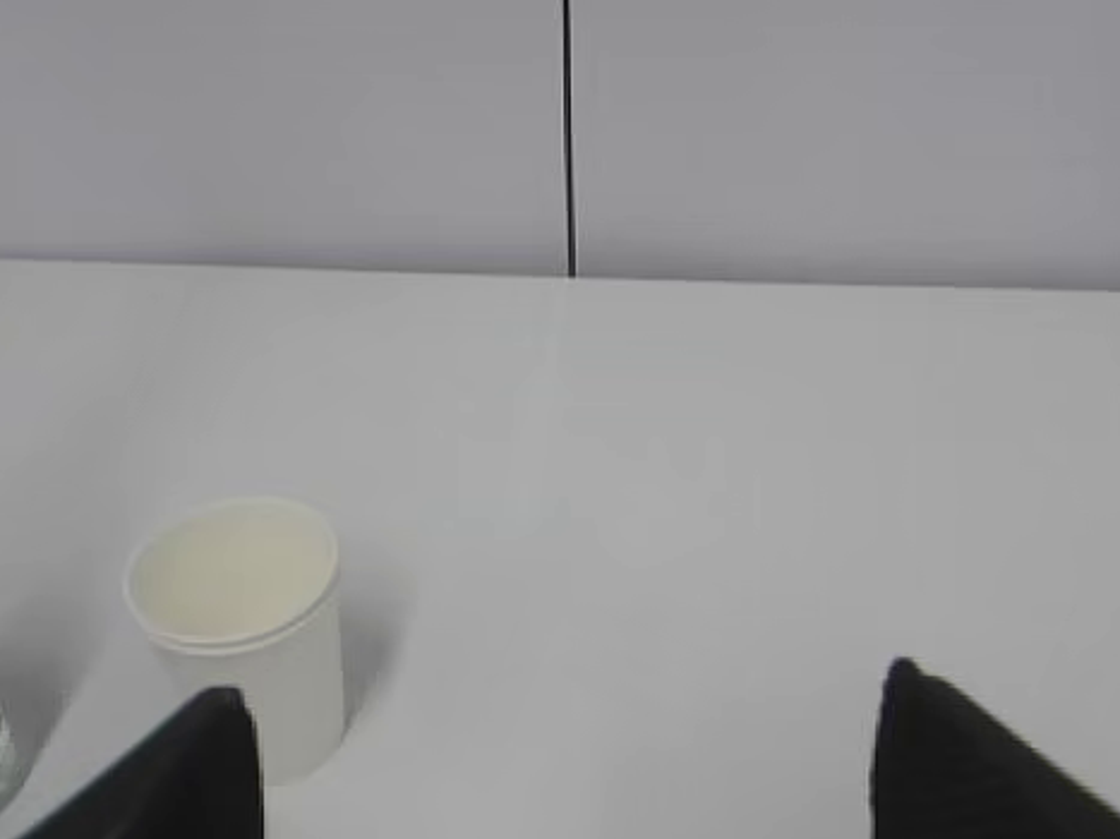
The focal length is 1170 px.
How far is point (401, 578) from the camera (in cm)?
53.4
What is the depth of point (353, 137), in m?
0.710
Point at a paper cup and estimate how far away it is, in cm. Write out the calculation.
Position in the image: (231, 590)
Edge pixels: (196, 513), (337, 741)
Size in pixels = √((337 − 196)² + (741 − 513)²) = 268 px
Real size ≈ 10.1 cm
Depth = focal length × real size ÷ size in pixels = 1170 × 10.1 ÷ 268 = 44.1 cm
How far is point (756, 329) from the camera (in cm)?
69.4
